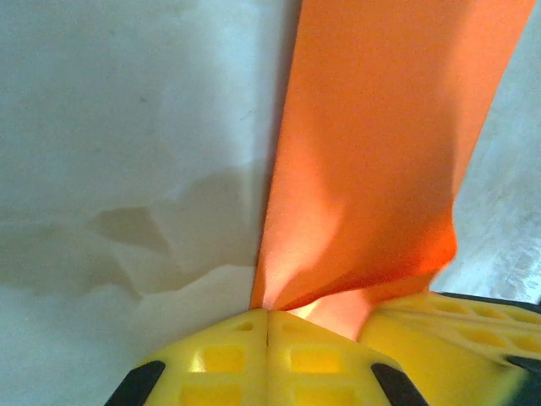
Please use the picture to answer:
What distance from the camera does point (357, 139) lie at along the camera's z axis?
87 millimetres

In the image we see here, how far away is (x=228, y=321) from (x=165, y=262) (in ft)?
0.08

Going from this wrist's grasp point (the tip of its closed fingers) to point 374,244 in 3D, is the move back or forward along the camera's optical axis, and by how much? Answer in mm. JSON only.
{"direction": "forward", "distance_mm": 18}

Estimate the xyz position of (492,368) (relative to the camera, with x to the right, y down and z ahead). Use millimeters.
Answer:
(55, 39, 79)

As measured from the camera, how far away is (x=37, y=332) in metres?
0.06

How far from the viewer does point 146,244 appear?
0.06 m

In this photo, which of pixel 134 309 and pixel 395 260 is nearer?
pixel 134 309

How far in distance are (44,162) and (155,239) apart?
2.3 centimetres

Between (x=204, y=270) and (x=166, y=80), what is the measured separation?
4.0 cm

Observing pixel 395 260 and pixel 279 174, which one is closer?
pixel 279 174

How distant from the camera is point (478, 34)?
0.10 metres

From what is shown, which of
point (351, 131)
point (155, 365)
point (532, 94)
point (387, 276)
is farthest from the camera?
point (532, 94)

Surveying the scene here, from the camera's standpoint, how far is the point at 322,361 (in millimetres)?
71

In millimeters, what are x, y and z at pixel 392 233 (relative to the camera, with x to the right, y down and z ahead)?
(45, 10, 116)

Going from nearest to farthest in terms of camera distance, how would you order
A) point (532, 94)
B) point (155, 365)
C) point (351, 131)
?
1. point (155, 365)
2. point (351, 131)
3. point (532, 94)

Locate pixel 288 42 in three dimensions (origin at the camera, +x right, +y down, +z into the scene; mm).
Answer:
(5, -32, 64)

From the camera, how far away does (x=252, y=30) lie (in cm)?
5.9

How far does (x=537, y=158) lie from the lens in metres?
0.18

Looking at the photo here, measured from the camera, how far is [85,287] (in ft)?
0.20

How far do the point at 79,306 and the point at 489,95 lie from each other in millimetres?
142

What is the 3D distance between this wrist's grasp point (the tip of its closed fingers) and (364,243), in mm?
41

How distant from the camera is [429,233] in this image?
0.13 meters

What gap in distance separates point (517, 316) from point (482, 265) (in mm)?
98

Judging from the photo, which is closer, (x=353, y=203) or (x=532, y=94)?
(x=353, y=203)

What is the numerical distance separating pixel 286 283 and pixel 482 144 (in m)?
0.10

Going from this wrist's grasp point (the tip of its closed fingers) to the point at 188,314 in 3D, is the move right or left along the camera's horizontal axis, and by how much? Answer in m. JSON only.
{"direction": "left", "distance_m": 0.018}

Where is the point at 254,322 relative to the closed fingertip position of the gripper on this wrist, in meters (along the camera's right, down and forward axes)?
(-0.003, -0.006, -0.012)
